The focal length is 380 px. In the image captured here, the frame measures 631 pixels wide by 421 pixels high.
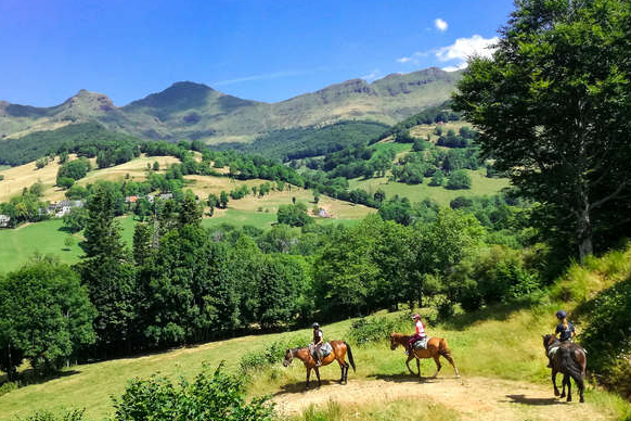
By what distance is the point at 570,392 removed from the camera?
12552 mm

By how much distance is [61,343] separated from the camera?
46416 millimetres

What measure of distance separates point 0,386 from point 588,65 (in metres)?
64.9

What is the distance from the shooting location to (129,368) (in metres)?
48.9

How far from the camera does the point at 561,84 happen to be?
60.9 ft

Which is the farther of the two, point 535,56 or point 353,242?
point 353,242

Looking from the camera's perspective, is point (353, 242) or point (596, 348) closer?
point (596, 348)

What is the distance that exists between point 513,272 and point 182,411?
77.1 feet

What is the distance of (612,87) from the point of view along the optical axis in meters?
17.5

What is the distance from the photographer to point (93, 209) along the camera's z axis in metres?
66.4

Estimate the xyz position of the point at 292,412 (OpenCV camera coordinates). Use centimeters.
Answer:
(-84, 731, 1375)

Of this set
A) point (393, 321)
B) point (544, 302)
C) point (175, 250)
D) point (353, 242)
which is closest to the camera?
point (544, 302)

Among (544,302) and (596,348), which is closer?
(596,348)

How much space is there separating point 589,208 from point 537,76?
7693 millimetres

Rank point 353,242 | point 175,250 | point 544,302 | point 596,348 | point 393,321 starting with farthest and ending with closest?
point 353,242, point 175,250, point 393,321, point 544,302, point 596,348

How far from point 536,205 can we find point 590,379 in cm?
1386

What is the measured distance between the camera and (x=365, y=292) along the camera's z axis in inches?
2433

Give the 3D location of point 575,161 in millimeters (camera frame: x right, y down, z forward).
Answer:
(14168, -2686, 20631)

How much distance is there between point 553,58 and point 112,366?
58920mm

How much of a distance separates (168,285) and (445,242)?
39804 mm

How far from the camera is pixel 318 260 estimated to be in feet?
247

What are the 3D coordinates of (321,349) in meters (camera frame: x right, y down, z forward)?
(0.26, 6.04, 16.47)

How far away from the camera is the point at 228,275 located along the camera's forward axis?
61.9m
